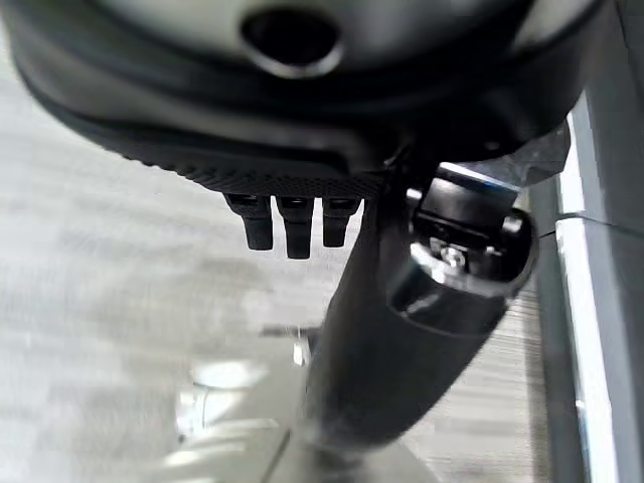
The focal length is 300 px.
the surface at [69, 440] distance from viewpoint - 48.0 cm
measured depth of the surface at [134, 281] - 53.5 cm
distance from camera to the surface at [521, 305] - 69.6 cm
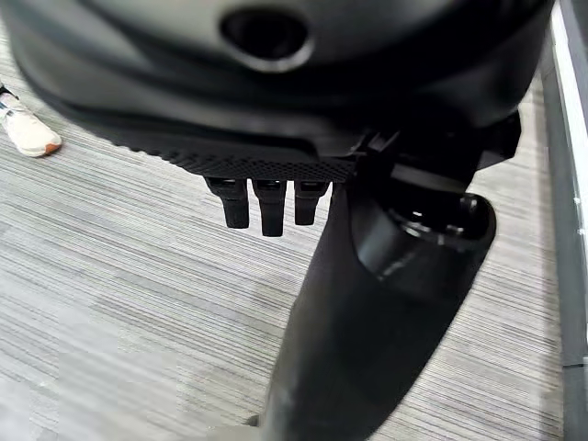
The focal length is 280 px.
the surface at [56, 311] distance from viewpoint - 55.9 cm
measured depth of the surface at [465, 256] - 5.6 cm
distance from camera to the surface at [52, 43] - 4.2 cm
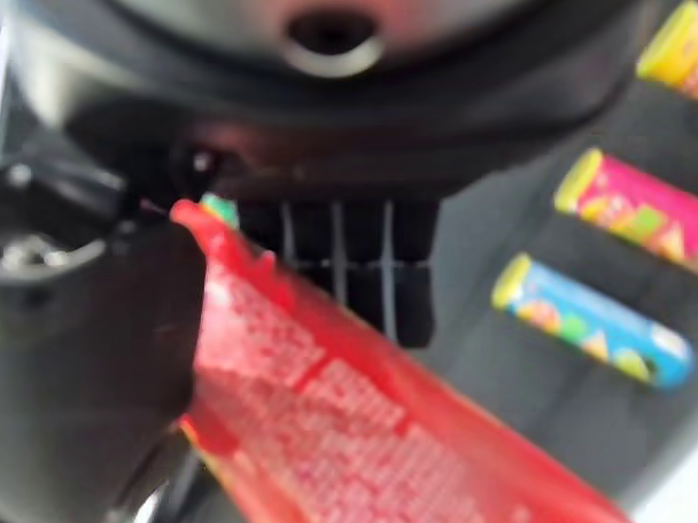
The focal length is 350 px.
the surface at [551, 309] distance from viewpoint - 34.1 cm
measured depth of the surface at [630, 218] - 32.9 cm
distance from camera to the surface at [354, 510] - 6.4 cm
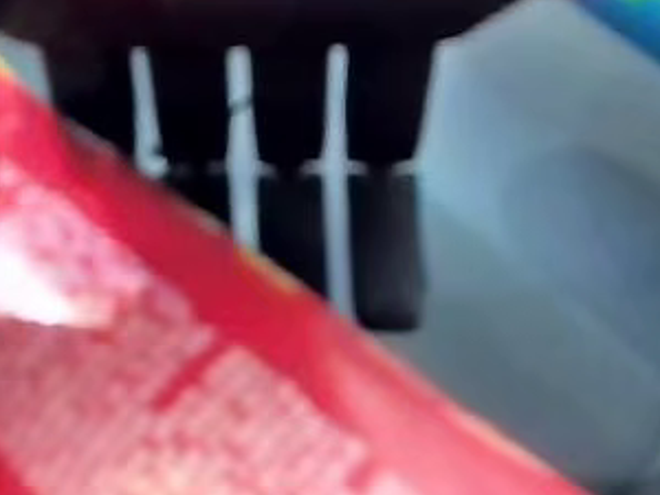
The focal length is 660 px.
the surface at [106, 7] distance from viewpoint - 6.5 cm
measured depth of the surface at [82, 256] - 8.5 cm
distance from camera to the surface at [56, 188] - 8.8 cm
